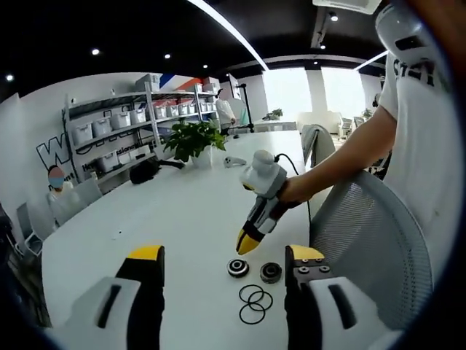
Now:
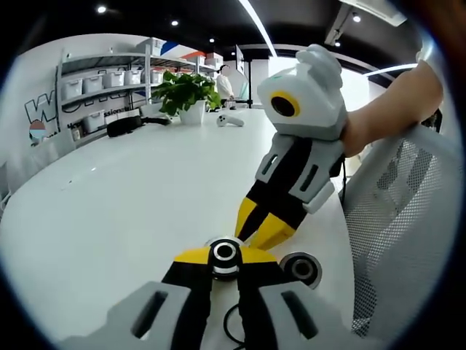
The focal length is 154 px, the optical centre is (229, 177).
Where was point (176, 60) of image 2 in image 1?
[175, 92]
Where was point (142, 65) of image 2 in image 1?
[144, 102]
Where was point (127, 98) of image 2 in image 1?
[136, 135]
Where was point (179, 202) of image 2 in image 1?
[210, 241]
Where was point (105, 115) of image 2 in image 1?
[118, 154]
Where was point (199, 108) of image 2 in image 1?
[208, 152]
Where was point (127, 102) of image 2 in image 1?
[136, 139]
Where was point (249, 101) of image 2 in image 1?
[250, 125]
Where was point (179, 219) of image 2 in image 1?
[212, 251]
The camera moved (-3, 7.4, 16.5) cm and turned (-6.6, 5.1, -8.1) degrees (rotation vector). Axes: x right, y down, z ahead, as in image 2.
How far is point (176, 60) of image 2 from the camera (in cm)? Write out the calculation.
Match in image 1: (175, 92)
Lens distortion: too large to triangulate
Depth by eye ≈ 228.7 cm
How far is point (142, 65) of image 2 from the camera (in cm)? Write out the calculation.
Match in image 1: (144, 102)
Lens distortion: too large to triangulate
Depth by eye ≈ 201.9 cm
